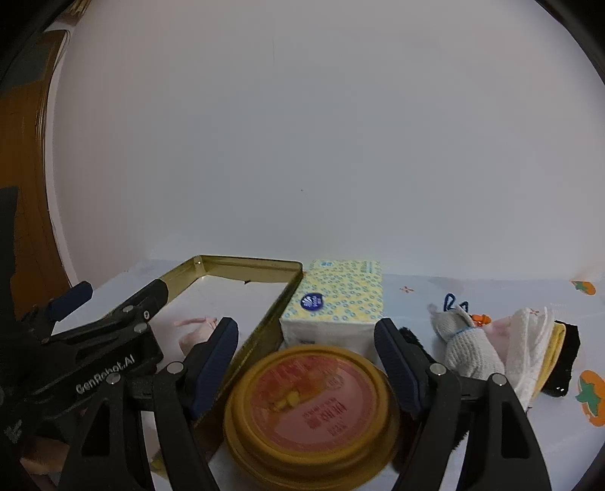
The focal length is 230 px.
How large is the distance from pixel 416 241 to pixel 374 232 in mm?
66

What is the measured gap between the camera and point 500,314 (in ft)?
0.718

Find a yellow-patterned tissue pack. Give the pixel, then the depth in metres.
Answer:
[337,302], 0.207 metres

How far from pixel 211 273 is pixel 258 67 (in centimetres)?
34.5

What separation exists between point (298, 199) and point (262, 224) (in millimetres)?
78

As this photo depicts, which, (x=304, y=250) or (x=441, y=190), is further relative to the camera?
(x=304, y=250)

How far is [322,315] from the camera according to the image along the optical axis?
0.194 meters

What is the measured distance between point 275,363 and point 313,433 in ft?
0.191

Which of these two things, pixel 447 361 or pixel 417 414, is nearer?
pixel 417 414

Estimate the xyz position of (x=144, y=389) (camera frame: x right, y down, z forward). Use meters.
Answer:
(-0.059, 0.048, 0.060)

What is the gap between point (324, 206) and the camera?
0.337m

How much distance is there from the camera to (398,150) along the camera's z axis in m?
0.272

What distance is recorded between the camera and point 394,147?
10.67 inches

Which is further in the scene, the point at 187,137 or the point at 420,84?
the point at 187,137

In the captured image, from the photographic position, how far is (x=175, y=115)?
0.326 metres

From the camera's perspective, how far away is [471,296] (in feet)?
0.879

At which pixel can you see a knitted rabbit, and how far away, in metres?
[465,340], 0.155 metres

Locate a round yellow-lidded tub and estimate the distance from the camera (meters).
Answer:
[314,412], 0.110 meters

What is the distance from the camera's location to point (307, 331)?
19.8 cm

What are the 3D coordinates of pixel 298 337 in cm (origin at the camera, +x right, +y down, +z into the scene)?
(-0.7, 7.0, 20.4)
